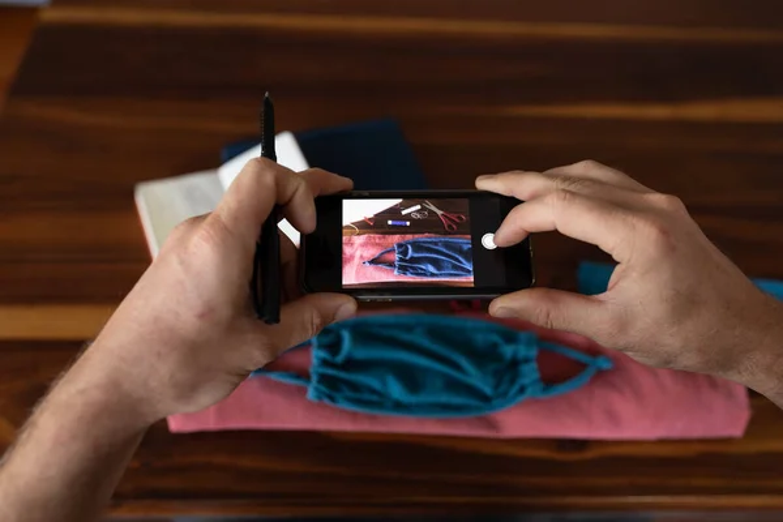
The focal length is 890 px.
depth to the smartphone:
57.8 cm
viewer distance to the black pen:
50.5 cm
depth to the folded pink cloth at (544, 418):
61.1 cm
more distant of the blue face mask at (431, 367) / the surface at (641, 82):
The surface at (641, 82)
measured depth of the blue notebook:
69.6 cm
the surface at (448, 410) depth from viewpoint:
61.0 cm
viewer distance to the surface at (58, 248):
65.8 cm
